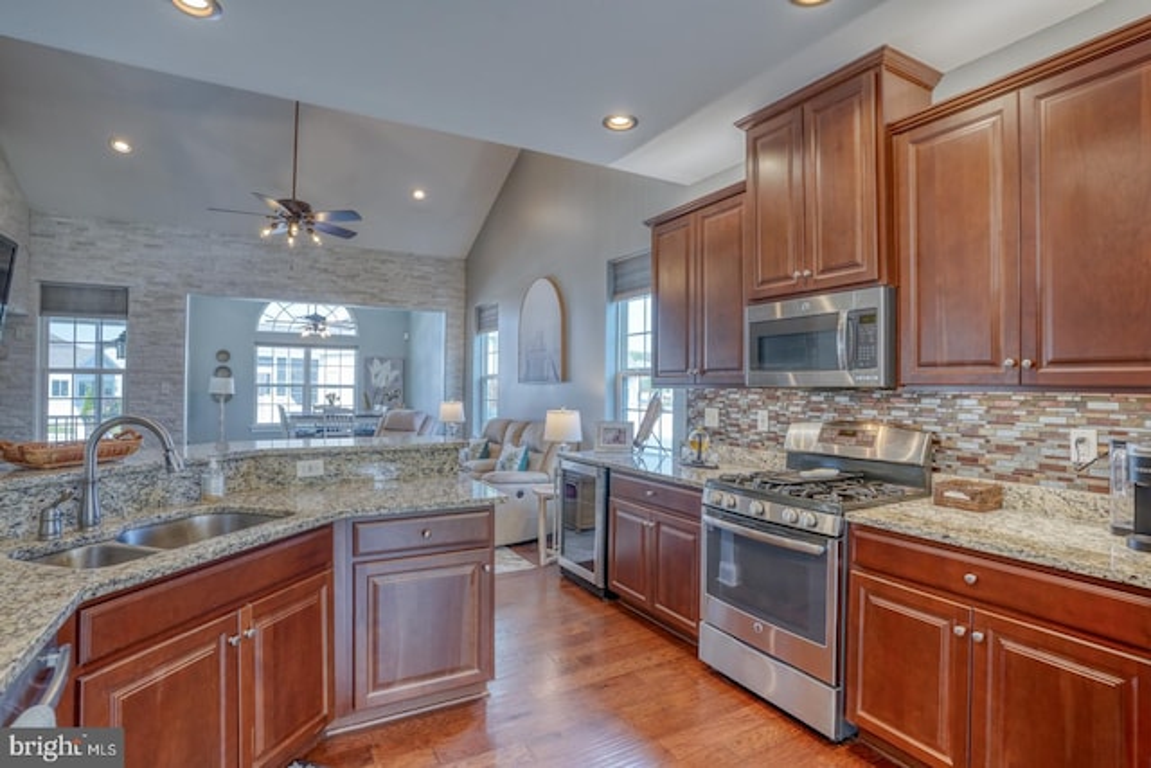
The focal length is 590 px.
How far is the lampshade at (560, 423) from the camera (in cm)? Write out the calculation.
Opposite edges: (544, 426), (581, 426)
Real size ≈ 27.9 cm
Size in pixels = 581 - 544 = 37 px
Distance = focal length · real size / size in pixels = 590 · 27.9 / 37 = 444.9 cm
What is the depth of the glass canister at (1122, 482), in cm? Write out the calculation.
Opposite edges: (1119, 438), (1122, 536)
Real size ≈ 30.5 cm
Size in pixels = √((1122 - 1119)² + (536 - 438)²) = 98 px
Distance = focal length · real size / size in pixels = 590 · 30.5 / 98 = 183.6 cm
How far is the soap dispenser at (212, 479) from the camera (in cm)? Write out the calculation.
Opposite edges: (212, 456), (212, 501)
Real size ≈ 17.7 cm
Size in pixels = 501 - 456 = 45 px
Distance = focal length · real size / size in pixels = 590 · 17.7 / 45 = 232.1 cm
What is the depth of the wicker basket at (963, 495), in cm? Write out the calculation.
Opposite edges: (932, 492), (1003, 498)
Real size ≈ 26.7 cm
Size in pixels = √((1003 - 932)² + (498 - 492)²) = 71 px
Distance = focal length · real size / size in pixels = 590 · 26.7 / 71 = 221.9 cm
